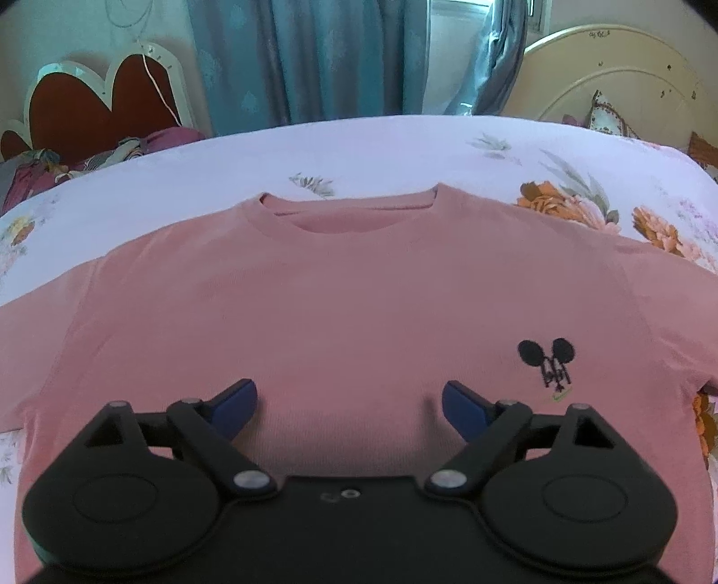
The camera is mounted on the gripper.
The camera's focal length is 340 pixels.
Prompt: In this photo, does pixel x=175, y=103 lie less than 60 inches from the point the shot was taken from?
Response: Yes.

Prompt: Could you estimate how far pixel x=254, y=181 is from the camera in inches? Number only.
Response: 13.5

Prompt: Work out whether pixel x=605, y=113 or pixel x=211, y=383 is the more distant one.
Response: pixel x=605, y=113

